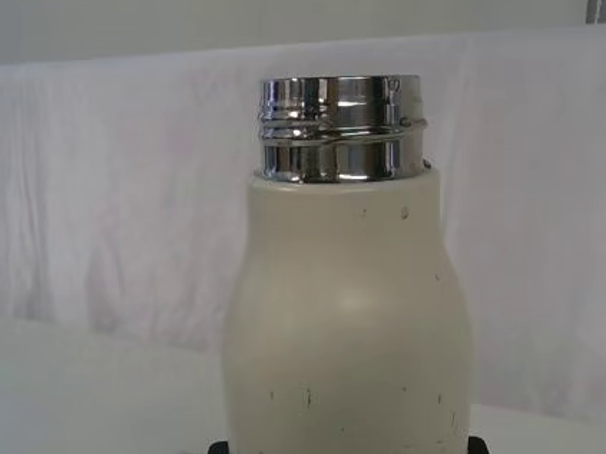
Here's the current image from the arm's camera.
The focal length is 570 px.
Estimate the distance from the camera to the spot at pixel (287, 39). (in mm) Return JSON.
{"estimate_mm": 829}
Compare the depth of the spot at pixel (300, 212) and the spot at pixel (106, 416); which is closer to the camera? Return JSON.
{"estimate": "spot at pixel (300, 212)"}
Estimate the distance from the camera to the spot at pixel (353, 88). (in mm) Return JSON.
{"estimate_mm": 117}
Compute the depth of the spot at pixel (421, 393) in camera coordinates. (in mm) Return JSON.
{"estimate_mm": 122}
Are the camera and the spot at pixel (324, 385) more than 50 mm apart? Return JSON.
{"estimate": true}
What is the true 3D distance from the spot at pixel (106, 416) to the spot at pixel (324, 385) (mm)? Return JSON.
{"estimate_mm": 377}
